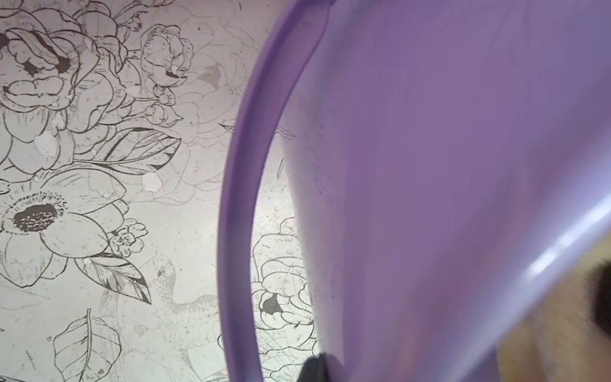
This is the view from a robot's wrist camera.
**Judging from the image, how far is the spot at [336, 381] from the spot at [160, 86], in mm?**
196mm

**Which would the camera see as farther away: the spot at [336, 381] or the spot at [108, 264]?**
The spot at [108, 264]

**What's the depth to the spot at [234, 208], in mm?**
149mm

